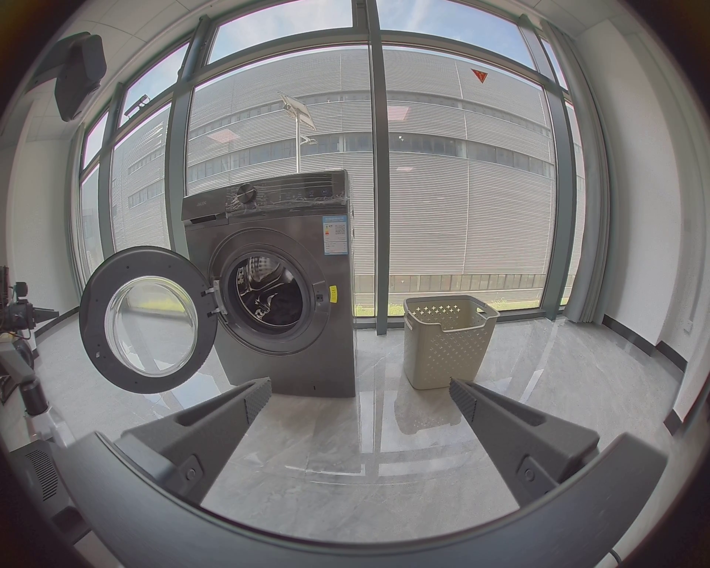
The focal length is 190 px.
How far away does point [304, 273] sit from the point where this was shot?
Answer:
In camera coordinates, point [304, 273] has a depth of 57.1 cm.
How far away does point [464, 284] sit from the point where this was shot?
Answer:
In camera coordinates, point [464, 284] has a depth of 121.9 cm.
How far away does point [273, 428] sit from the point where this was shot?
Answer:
In camera coordinates, point [273, 428] has a depth of 57.7 cm.
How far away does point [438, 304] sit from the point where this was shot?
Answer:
In camera coordinates, point [438, 304] has a depth of 88.0 cm.
